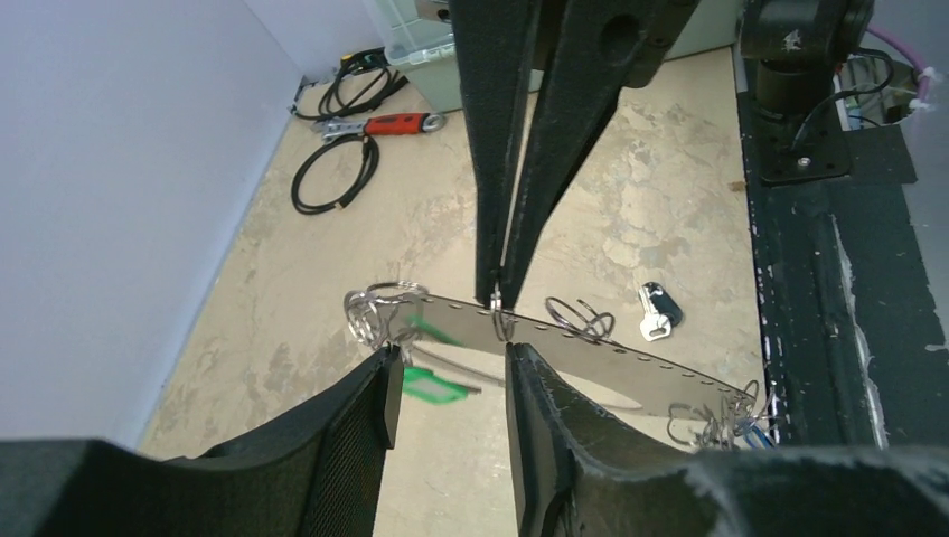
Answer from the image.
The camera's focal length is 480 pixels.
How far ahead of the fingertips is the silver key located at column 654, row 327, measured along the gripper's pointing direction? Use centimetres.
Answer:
16.8 cm
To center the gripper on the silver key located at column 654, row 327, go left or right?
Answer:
right
